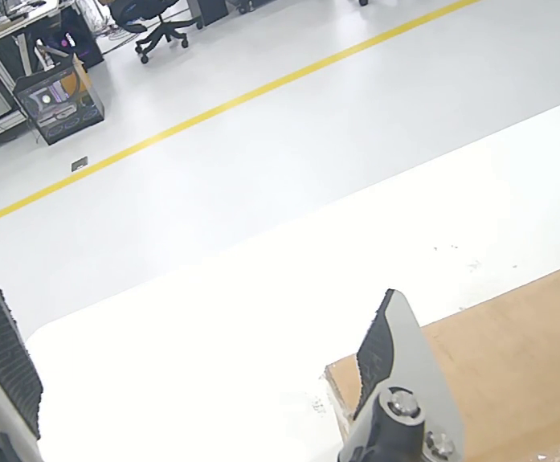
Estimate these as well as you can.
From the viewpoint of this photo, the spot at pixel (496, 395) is 233 mm away.
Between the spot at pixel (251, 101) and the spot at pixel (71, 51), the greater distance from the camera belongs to the spot at pixel (71, 51).
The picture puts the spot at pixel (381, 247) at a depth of 545 mm.
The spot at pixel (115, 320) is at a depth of 532 mm.
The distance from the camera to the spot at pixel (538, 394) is 230 mm.
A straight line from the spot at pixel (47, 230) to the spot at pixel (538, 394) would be 2055 mm long.
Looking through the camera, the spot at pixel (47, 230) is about 1796 mm away.
